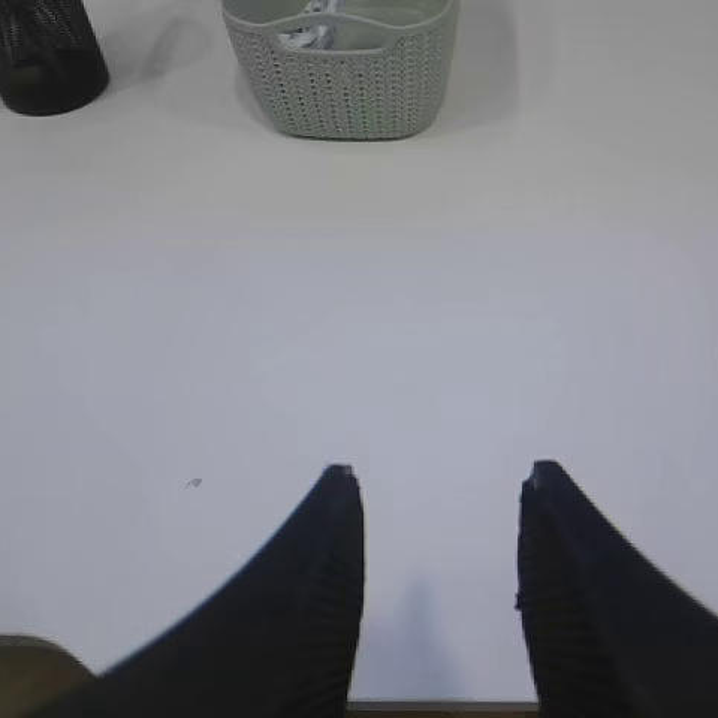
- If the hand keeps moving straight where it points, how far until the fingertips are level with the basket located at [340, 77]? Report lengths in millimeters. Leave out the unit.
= 400
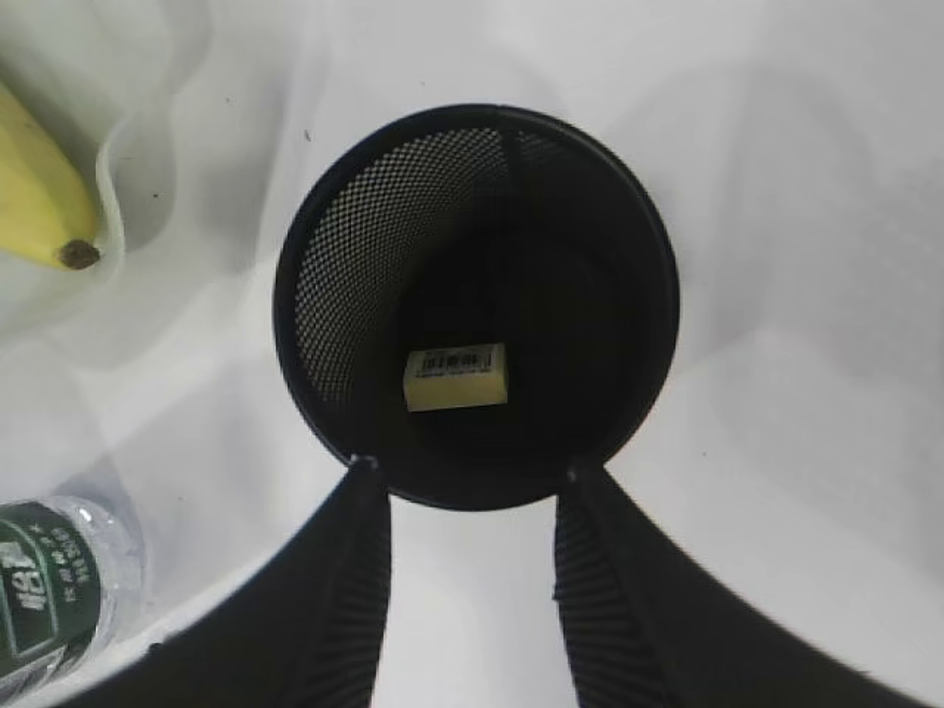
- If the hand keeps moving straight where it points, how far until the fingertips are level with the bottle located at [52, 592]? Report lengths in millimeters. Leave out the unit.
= 64
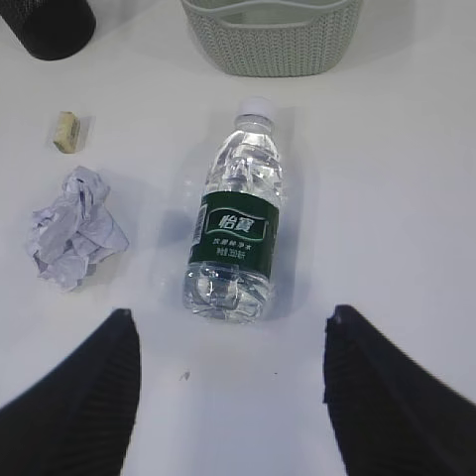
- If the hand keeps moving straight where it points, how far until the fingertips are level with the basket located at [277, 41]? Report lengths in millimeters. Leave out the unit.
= 312
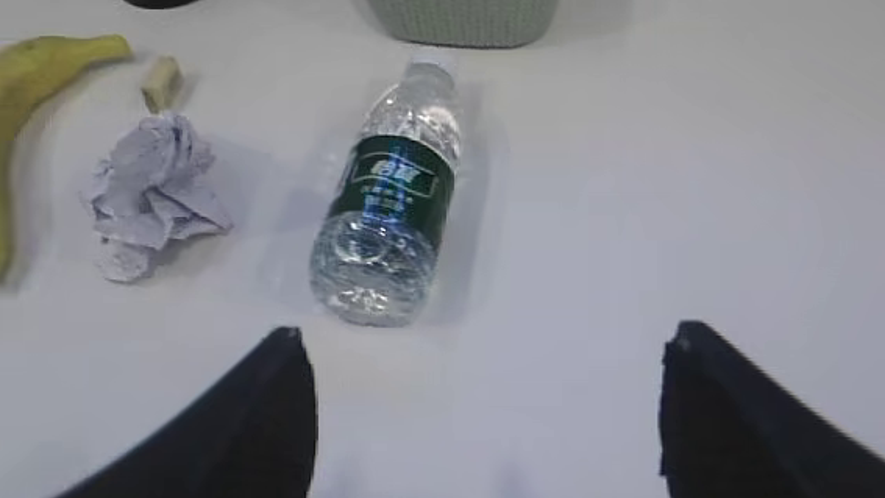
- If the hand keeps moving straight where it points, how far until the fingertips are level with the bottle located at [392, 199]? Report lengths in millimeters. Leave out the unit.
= 243
